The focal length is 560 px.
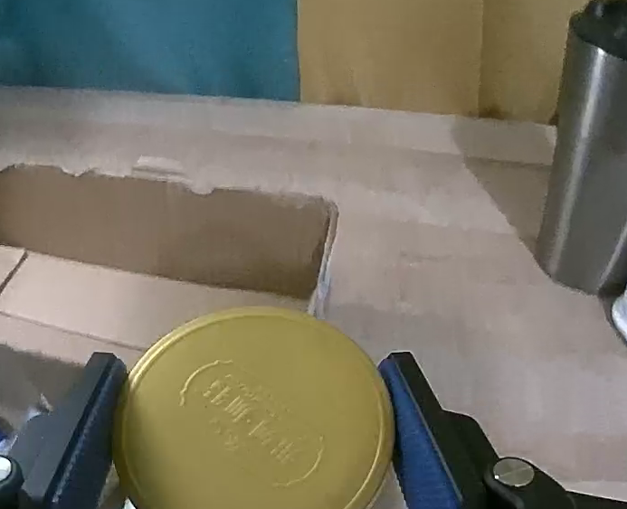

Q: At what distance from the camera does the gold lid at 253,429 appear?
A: About 10.4 cm.
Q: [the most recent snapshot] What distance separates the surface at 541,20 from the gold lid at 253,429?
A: Best guess: 44.3 cm.
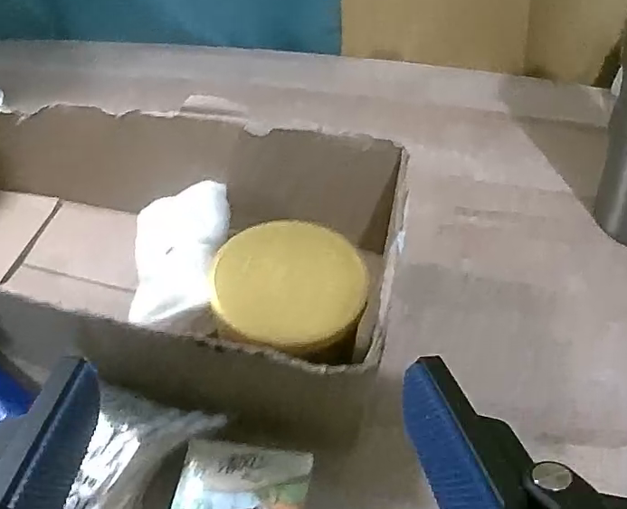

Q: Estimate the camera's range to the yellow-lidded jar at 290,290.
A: The camera is 18.9 cm from the yellow-lidded jar at 290,290.
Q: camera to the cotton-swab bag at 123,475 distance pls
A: About 17.4 cm.
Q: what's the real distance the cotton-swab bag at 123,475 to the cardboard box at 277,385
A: Straight line: 6.3 cm.
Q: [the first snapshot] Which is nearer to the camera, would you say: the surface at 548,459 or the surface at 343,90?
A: Pretty sure it's the surface at 548,459.
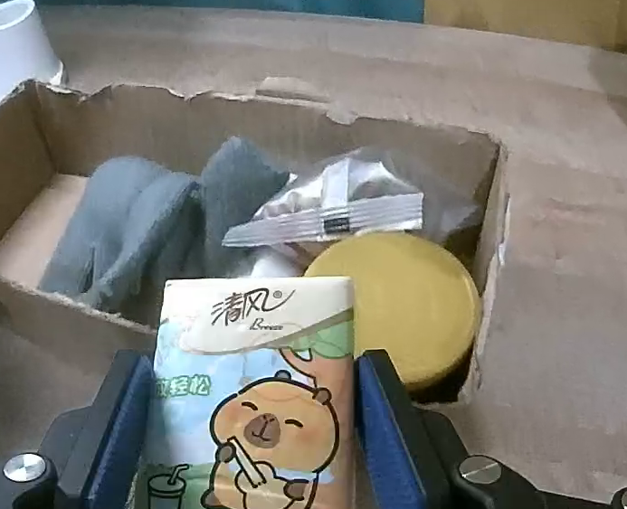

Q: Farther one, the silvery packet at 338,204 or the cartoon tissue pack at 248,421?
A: The silvery packet is more distant.
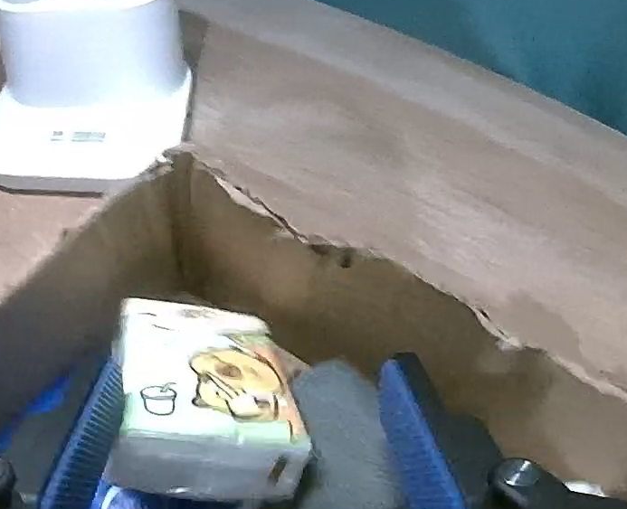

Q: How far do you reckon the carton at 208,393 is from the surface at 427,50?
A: 28.3 cm
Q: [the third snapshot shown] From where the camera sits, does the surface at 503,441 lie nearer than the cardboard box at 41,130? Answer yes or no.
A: yes
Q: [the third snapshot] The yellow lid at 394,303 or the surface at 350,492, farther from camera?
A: The yellow lid at 394,303, by depth.
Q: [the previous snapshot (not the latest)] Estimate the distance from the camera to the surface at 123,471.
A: Roughly 8.8 cm.
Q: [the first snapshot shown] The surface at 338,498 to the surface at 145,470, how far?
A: roughly 3.7 cm
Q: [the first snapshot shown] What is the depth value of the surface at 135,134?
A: Approximately 45.2 cm.
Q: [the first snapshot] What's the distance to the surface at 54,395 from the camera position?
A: The depth is 21.5 cm.
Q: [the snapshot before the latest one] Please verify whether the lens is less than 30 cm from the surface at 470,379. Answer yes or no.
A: yes
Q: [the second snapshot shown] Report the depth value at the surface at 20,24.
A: The depth is 49.1 cm.
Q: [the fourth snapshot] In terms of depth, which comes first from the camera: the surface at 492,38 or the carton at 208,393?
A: Should be the carton at 208,393.
